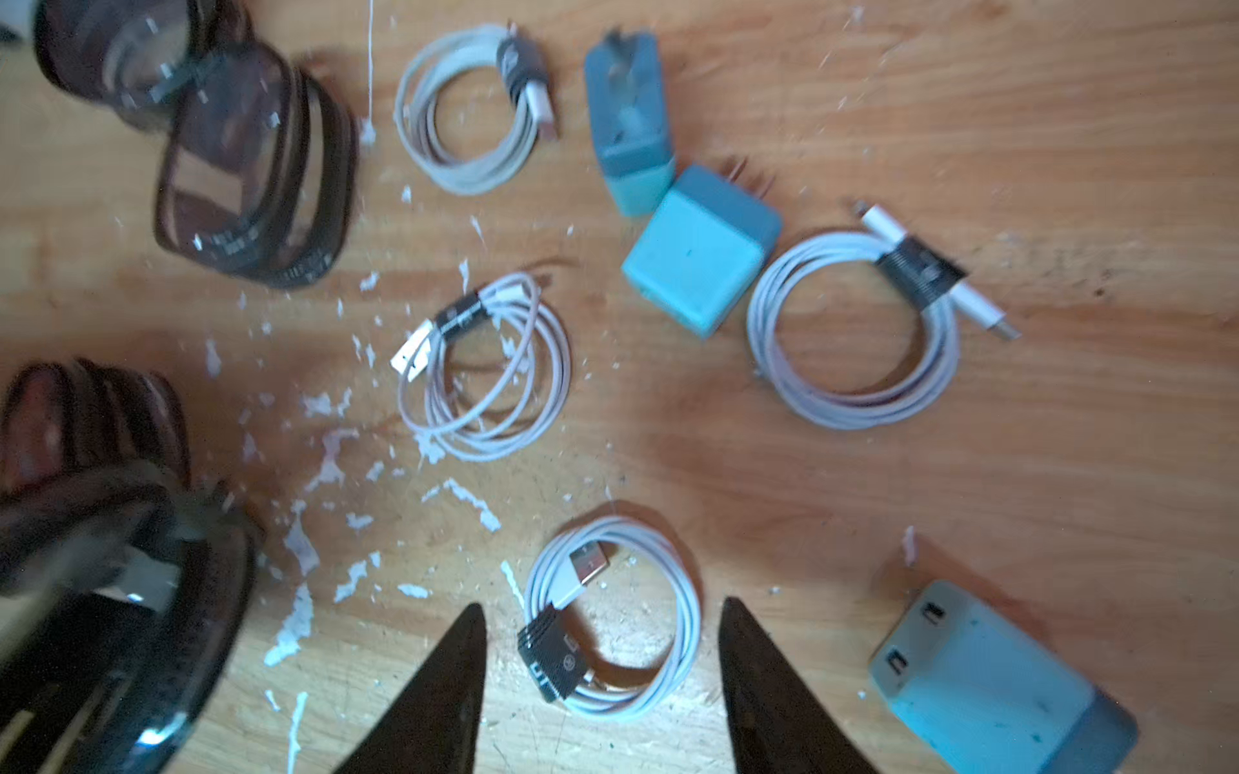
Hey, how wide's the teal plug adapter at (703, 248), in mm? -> Approx. 42 millimetres
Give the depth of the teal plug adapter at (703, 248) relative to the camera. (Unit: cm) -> Approx. 15.3 centimetres
